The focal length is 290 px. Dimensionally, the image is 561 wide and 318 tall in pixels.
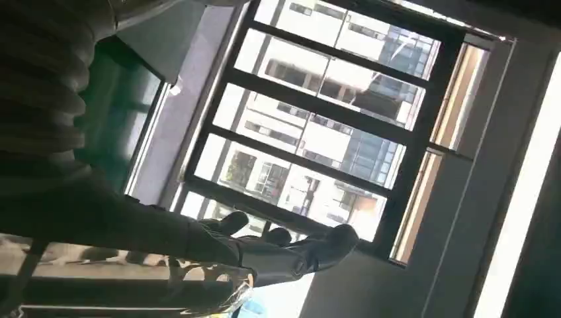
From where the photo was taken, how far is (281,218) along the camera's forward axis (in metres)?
2.704

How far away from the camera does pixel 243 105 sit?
289.3 cm

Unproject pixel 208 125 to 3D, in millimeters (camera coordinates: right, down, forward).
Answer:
(-736, -358, 2891)

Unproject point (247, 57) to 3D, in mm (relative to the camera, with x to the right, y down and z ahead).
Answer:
(-347, -1055, 2927)

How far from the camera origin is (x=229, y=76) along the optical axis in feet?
9.475

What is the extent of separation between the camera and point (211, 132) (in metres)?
2.881

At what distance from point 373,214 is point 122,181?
2.316 meters

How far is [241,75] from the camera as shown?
288.6 centimetres

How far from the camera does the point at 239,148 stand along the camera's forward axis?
2852mm

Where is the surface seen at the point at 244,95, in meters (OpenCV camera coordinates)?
(-0.369, -0.660, 2.898)

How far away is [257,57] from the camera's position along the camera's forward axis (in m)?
2.929

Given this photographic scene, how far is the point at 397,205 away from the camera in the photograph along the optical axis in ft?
8.457

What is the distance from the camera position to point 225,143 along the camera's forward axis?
2868mm
